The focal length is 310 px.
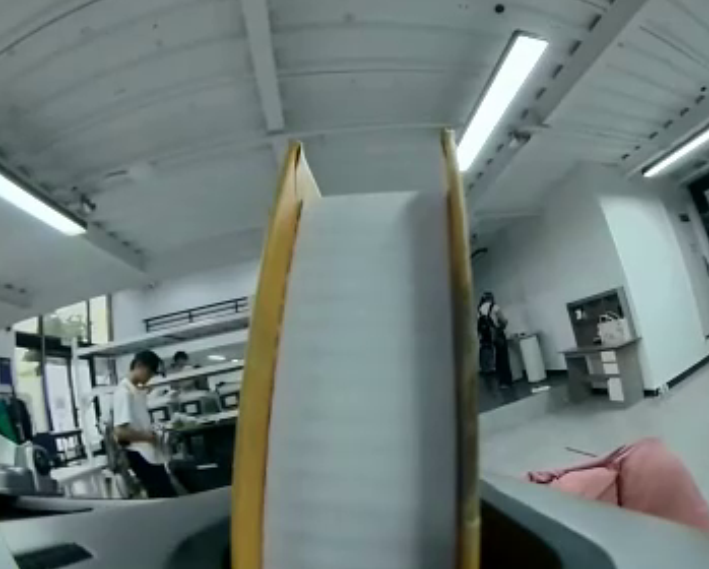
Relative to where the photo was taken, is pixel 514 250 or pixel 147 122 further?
pixel 514 250

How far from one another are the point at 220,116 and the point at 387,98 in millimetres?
1115

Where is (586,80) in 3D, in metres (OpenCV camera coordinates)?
(1.585, -1.523, 1.632)

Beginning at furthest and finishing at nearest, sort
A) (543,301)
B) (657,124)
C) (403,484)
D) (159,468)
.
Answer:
(543,301) > (657,124) > (159,468) > (403,484)

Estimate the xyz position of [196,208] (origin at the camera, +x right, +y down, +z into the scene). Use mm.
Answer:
(-1459, -711, 2706)

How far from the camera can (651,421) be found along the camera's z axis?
181.1 cm

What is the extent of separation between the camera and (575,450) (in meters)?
1.955

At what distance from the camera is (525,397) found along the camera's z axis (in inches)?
127.12

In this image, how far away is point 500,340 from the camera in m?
4.199

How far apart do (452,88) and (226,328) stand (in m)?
2.813

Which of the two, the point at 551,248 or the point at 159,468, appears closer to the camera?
the point at 159,468

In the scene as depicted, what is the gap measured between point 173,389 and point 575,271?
4684 mm

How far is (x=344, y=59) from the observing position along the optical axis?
1653mm

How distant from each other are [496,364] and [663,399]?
2330 mm

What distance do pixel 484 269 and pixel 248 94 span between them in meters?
4.481

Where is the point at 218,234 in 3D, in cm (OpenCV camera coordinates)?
(-146.7, -54.7, 323.1)

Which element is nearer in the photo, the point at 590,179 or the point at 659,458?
the point at 659,458

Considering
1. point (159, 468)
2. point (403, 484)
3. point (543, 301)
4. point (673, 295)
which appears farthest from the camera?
point (543, 301)

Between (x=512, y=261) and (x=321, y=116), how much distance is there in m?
3.622

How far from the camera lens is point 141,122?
1696 millimetres

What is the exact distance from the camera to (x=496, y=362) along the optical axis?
13.663 feet

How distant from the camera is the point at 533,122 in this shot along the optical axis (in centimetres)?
215.2

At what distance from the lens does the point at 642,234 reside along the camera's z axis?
108.65 inches
